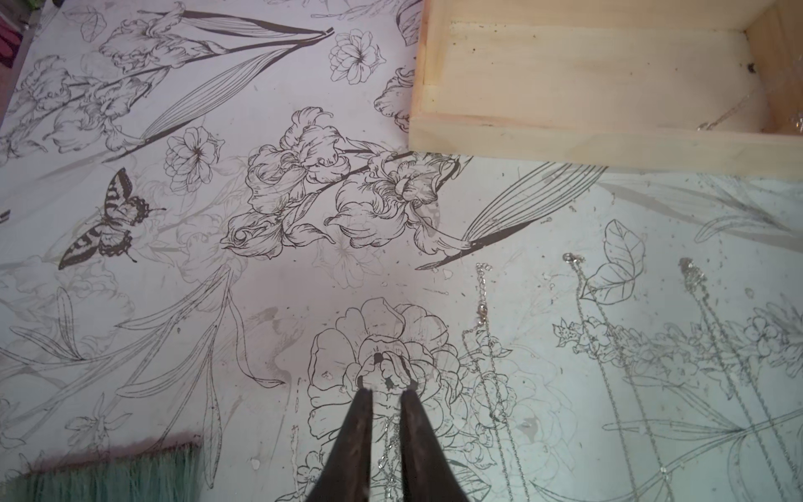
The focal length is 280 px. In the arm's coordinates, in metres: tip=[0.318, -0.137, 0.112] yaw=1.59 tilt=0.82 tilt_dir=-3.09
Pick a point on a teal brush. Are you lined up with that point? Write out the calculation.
Teal brush: at (154, 476)
Going straight down, the gripper lands at: (393, 379)
Gap right in the picture ~ -0.148 m
Gap up in the picture ~ -0.051 m
Picture right, in the arm's axes = (cos(yaw), sin(yaw)) = (cos(1.59), sin(1.59)) = (-0.019, 1.000)
Picture up, in the arm's axes = (-sin(yaw), cos(yaw)) = (-1.000, -0.019)
Move = gap right * picture right + gap up * picture up = -0.148 * (-0.019, 1.000) + (-0.051) * (-1.000, -0.019) = (0.054, -0.147) m
Target = tip + move = (0.318, -0.137) + (0.054, -0.147) = (0.372, -0.284) m
Length of the move = sqrt(0.054**2 + (-0.147)**2) = 0.157 m
Lined up (within 0.02 m)? 0.157 >= 0.02, so no
